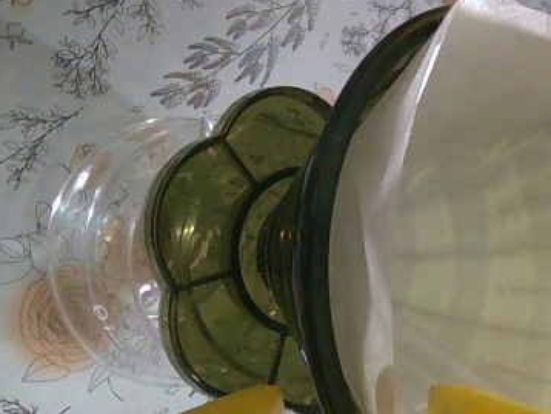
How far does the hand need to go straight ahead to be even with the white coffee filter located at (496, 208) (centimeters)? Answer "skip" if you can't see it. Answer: 7.2
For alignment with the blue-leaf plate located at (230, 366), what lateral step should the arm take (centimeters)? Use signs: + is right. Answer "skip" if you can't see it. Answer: skip
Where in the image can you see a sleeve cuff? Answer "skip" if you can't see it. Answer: skip
